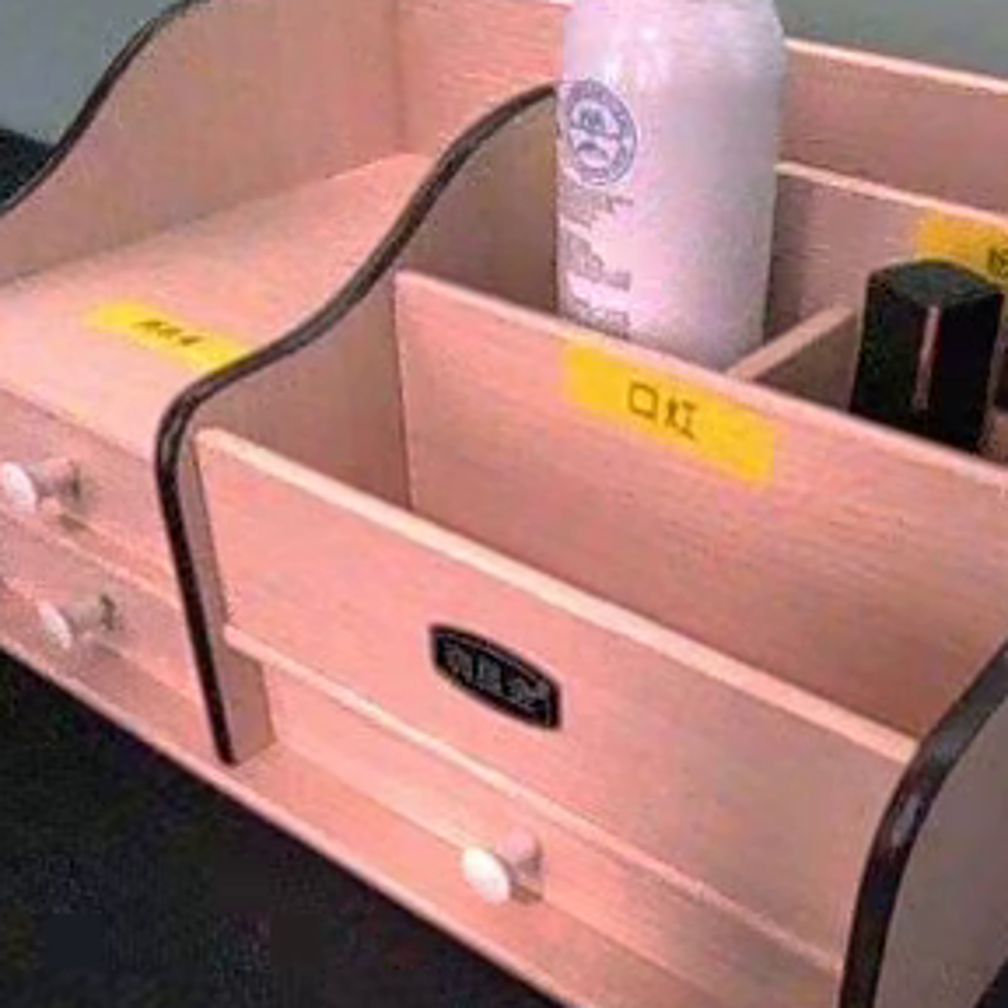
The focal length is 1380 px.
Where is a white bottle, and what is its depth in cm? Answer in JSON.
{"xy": [670, 134], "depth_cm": 25.5}
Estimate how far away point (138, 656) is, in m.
0.342
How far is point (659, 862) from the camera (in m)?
0.245
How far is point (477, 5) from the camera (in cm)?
38.6
